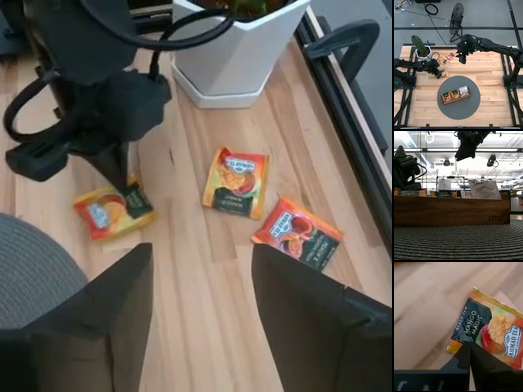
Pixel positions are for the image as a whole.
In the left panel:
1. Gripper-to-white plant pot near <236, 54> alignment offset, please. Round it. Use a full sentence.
In the plane at right angles to the fingers, the tool must move to align with the white plant pot near <236, 54> by 5 cm right and 7 cm up.
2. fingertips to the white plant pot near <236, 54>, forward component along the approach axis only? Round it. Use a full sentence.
Only counting the approach direction, the white plant pot near <236, 54> is forward of the fingertip plane by 28 cm.
